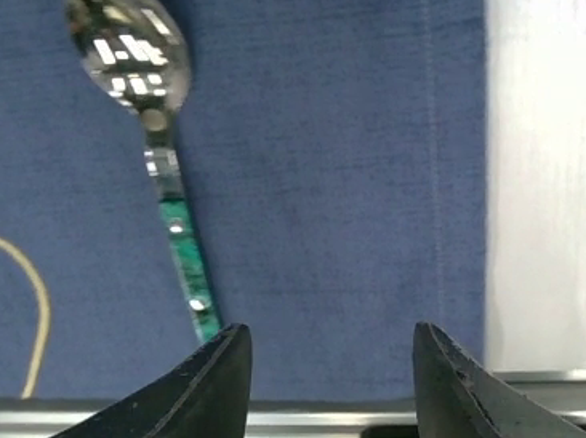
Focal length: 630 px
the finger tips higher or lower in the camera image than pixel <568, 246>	lower
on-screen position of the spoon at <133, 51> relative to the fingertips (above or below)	above
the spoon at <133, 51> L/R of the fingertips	left
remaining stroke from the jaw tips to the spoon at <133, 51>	12 centimeters
